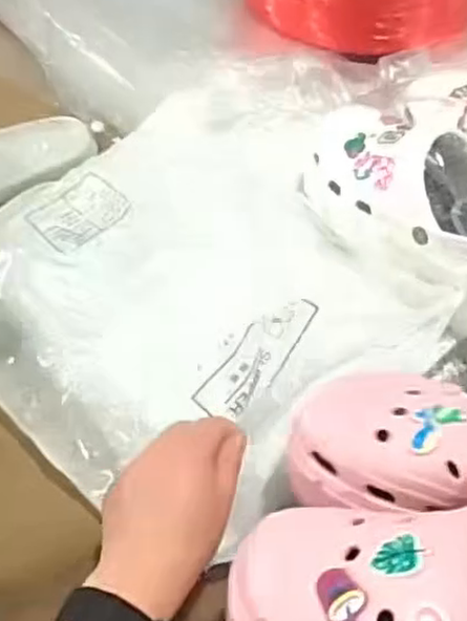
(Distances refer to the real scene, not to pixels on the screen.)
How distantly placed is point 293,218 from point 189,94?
0.593 ft

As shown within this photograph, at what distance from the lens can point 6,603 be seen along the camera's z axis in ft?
1.709

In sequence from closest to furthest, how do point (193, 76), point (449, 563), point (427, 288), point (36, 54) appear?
point (449, 563), point (427, 288), point (193, 76), point (36, 54)

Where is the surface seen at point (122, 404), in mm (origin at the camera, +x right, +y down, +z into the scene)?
(-86, 73, 558)

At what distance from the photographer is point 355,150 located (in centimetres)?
59.2

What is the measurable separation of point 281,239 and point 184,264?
0.087 metres

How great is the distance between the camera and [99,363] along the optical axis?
57.2 cm

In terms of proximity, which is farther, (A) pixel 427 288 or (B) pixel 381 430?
(A) pixel 427 288

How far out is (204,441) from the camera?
1.514 ft

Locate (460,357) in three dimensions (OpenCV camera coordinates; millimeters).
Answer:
(184, 38, 559)

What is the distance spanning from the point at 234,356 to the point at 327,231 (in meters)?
0.141

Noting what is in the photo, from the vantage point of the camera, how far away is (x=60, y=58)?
0.759m

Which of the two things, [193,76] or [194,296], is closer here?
[194,296]

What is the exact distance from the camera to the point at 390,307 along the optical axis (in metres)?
0.567

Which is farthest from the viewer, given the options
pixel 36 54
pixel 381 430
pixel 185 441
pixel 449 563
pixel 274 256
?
pixel 36 54

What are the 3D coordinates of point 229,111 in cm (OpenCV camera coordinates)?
(-0.3, -19.4, 69.1)

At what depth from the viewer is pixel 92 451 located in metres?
0.541

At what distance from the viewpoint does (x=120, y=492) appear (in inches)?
17.47

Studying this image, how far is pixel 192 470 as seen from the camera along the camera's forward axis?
445mm

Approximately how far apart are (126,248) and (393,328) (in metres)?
0.234

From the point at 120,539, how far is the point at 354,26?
0.615m

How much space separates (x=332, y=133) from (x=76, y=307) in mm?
264

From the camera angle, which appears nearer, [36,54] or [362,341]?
[362,341]
